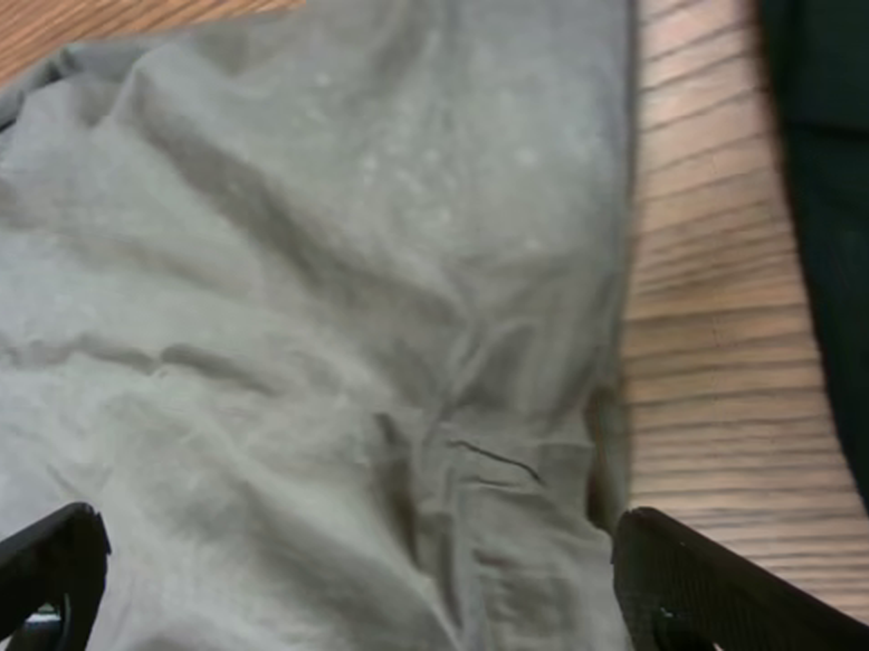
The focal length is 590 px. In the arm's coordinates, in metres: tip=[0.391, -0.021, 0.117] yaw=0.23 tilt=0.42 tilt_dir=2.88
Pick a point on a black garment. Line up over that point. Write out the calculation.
Black garment: at (853, 47)
Spot straight below the gripper: (488, 345)
Gap right in the picture ≈ 0.082 m
Gap up in the picture ≈ 0.087 m
Picture right, in the arm's axes = (cos(yaw), sin(yaw)) = (cos(0.23), sin(0.23)) = (0.974, 0.228)
Picture up, in the arm's axes = (-sin(yaw), cos(yaw)) = (-0.228, 0.974)
Move = gap right × picture right + gap up × picture up = 0.082 × (0.974, 0.228) + 0.087 × (-0.228, 0.974) = (0.060, 0.103) m
Goal = tip + move = (0.391, -0.021) + (0.060, 0.103) = (0.451, 0.082) m
Distance to move = √(0.060² + 0.103²) = 0.119 m
Lined up to begin with (within 0.02 m)? 0.119 ≥ 0.02, so no
